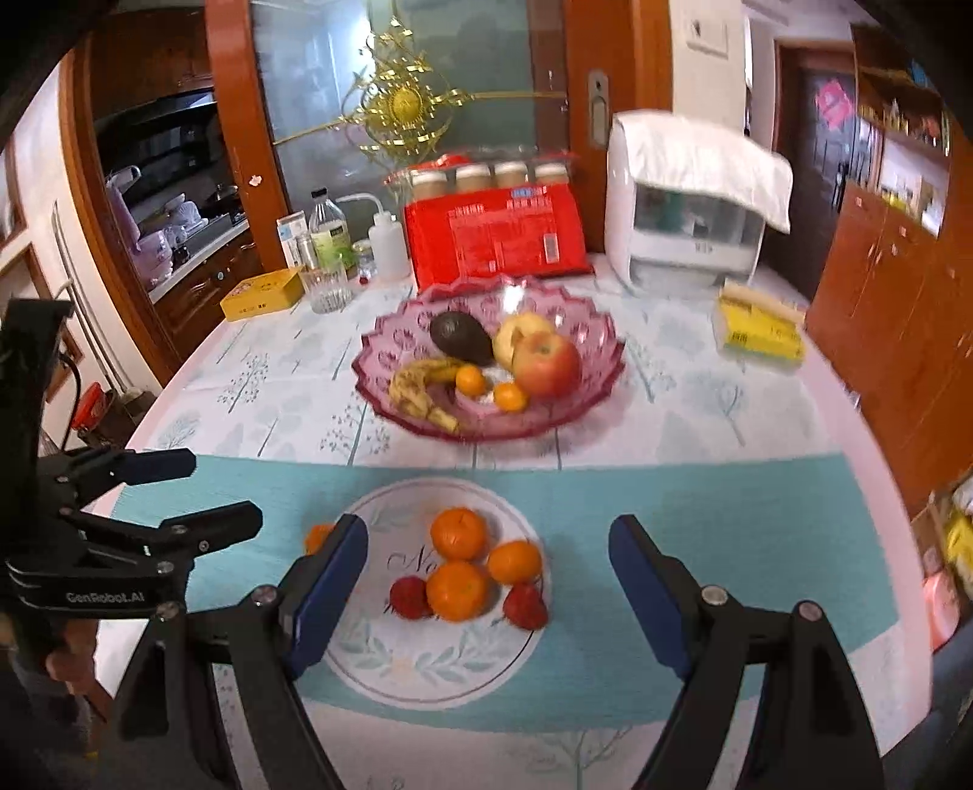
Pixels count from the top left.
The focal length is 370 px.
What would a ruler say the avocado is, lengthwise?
7.7 cm
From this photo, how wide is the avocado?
5.4 cm
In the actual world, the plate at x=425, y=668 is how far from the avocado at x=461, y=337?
33.1 cm
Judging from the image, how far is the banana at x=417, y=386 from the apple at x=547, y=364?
11.9 cm
